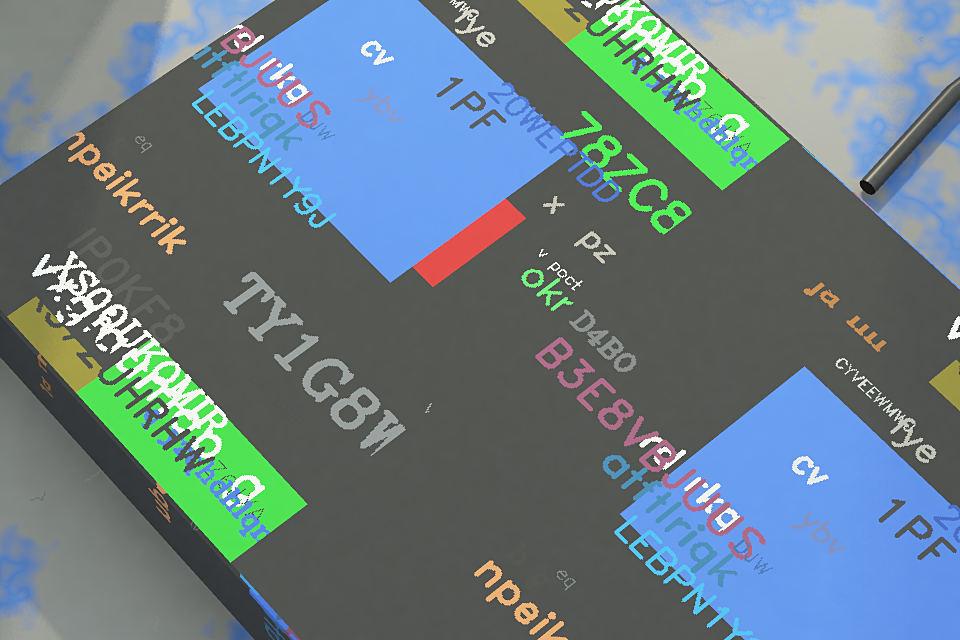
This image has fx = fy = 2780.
**distance from camera to the spot at pixel x=552, y=78? Reply in plain English.**
Along the camera's viewing axis, the spot at pixel x=552, y=78 is 64.5 centimetres out.

**distance from camera to the spot at pixel x=771, y=626? Reply in plain English.**
Along the camera's viewing axis, the spot at pixel x=771, y=626 is 57.7 centimetres out.

**distance from camera to the spot at pixel x=511, y=3? Reply in plain English.**
Along the camera's viewing axis, the spot at pixel x=511, y=3 is 65.5 centimetres out.

**distance from camera to the spot at pixel x=721, y=412? Reply in plain English.**
Along the camera's viewing axis, the spot at pixel x=721, y=412 is 60.2 centimetres out.

**distance from camera to the spot at pixel x=615, y=222? Reply in plain English.**
Along the camera's viewing axis, the spot at pixel x=615, y=222 is 62.5 centimetres out.

**distance from camera to the spot at pixel x=753, y=494? Reply in plain English.**
Along the camera's viewing axis, the spot at pixel x=753, y=494 is 59.2 centimetres out.

